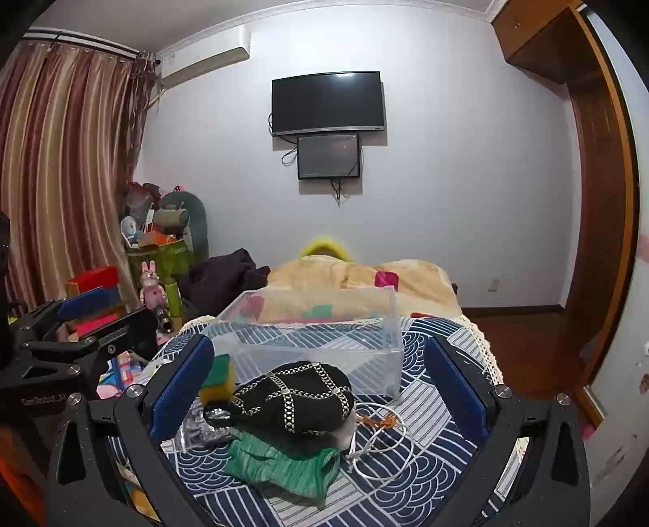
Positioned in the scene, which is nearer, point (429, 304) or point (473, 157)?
point (429, 304)

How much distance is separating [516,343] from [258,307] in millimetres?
1758

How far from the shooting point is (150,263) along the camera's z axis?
1.023m

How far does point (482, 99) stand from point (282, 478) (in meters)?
2.079

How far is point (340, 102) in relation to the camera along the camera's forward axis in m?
1.332

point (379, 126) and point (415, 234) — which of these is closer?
point (379, 126)

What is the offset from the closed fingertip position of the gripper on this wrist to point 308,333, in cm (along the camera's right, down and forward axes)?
(-1.6, 7.2, 28.7)

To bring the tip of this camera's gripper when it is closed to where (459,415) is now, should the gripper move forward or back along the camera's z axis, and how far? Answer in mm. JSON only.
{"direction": "back", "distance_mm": 57}

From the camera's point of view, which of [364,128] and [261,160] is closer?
[364,128]

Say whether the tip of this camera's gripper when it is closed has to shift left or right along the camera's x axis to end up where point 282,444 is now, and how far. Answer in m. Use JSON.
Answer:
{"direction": "left", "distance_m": 0.030}

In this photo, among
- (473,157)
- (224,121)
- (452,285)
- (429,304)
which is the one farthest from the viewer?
(224,121)

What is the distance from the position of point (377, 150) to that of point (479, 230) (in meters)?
0.890

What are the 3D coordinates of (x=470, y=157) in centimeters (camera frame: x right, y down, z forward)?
(103.0, -74.8, 132.9)

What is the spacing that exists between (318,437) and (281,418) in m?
0.037

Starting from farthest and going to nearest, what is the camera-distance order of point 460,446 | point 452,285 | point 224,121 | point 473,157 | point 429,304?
point 224,121 → point 473,157 → point 452,285 → point 429,304 → point 460,446

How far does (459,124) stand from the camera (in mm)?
1274

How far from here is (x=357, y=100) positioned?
4.294ft

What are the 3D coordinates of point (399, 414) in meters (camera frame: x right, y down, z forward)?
(0.091, 0.159, 0.232)

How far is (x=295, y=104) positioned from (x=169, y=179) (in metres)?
1.207

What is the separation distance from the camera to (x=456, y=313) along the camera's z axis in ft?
2.318

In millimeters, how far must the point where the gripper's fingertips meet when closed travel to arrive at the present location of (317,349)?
133

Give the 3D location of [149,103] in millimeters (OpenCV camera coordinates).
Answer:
(-1542, -1529, 1544)

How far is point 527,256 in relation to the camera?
142.1cm

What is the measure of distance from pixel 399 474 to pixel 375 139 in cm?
165.4

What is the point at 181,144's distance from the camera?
1.648 meters

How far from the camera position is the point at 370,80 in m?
1.248

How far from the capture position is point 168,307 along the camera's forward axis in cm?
104.2
